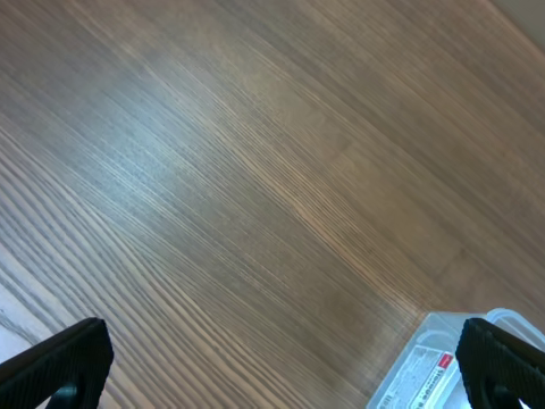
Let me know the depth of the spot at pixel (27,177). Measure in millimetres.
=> 329 millimetres
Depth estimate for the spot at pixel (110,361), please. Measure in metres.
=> 0.10 metres
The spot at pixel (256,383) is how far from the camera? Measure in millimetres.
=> 326 millimetres
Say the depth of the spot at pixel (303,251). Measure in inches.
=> 14 inches
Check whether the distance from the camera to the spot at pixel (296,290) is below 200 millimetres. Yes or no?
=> No
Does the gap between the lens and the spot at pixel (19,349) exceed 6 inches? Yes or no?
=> Yes
